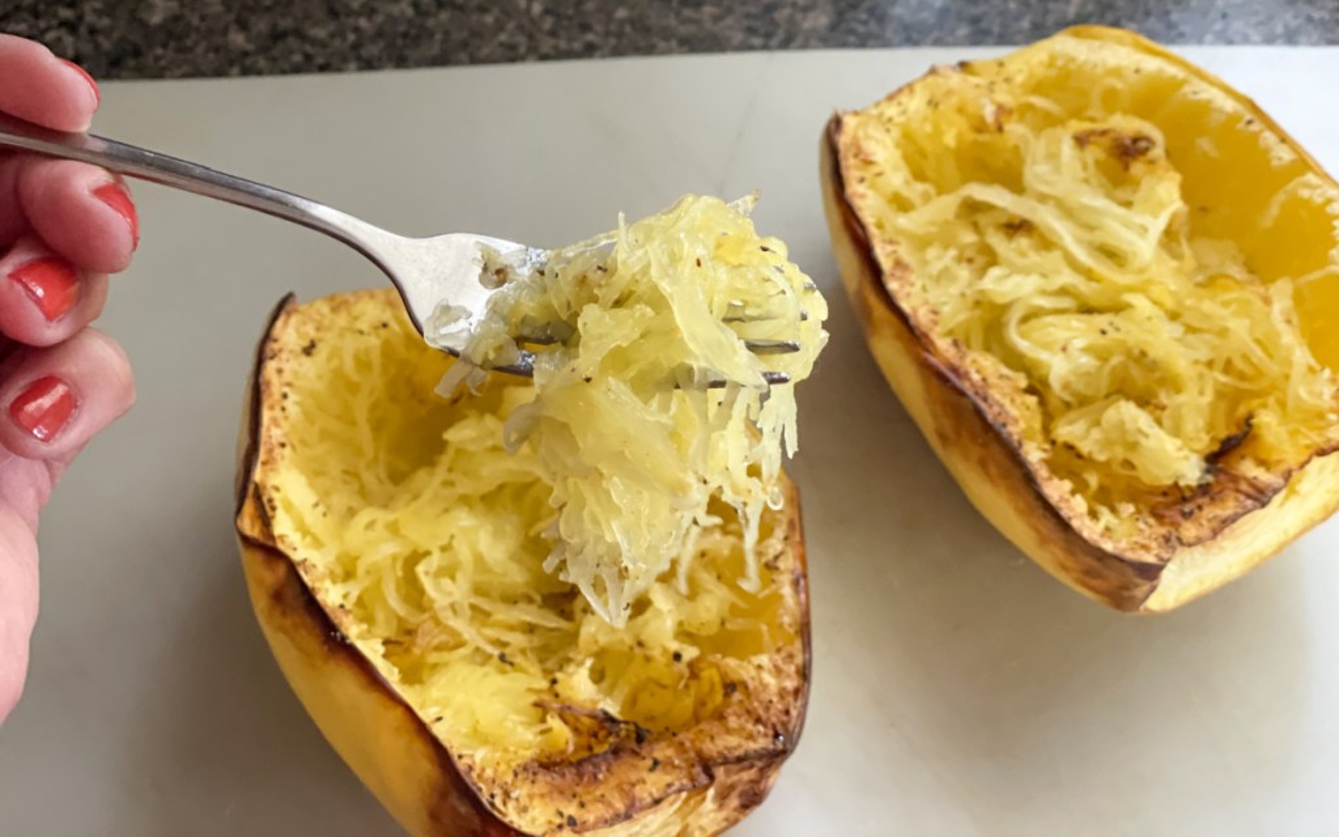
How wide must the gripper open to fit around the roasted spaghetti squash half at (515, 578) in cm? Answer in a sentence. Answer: To fit around the roasted spaghetti squash half at (515, 578), the fingers should spread 13.2cm.
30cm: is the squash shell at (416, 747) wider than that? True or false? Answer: false
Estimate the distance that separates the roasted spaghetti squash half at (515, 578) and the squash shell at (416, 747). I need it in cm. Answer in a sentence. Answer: In the real scene, the roasted spaghetti squash half at (515, 578) and the squash shell at (416, 747) are separated by 5.9cm, point to point.
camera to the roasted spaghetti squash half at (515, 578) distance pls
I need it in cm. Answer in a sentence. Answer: Relative to the camera, the roasted spaghetti squash half at (515, 578) sits at a depth of 44.3cm.
